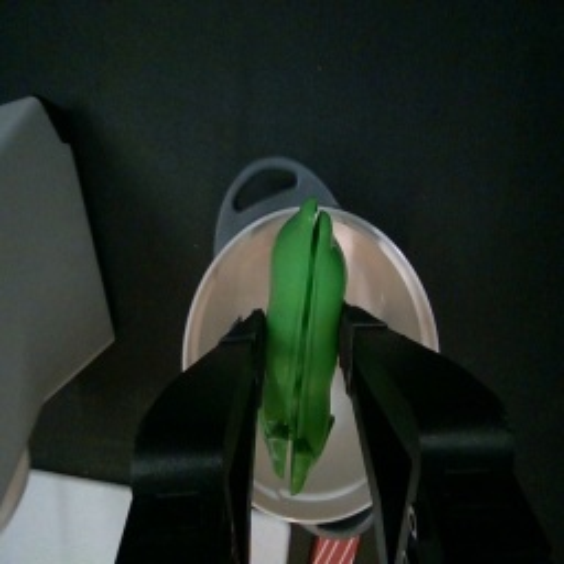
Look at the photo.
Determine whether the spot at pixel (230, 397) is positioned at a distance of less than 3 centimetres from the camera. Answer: No
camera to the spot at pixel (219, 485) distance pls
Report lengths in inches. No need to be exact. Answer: It's about 3 inches away.
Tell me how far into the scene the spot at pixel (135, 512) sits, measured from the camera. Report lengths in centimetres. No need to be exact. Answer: It's 7 centimetres away.
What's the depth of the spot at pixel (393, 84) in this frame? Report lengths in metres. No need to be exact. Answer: Roughly 0.22 metres.
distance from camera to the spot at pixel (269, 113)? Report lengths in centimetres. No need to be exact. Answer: About 22 centimetres.
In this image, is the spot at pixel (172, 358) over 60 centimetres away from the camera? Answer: No
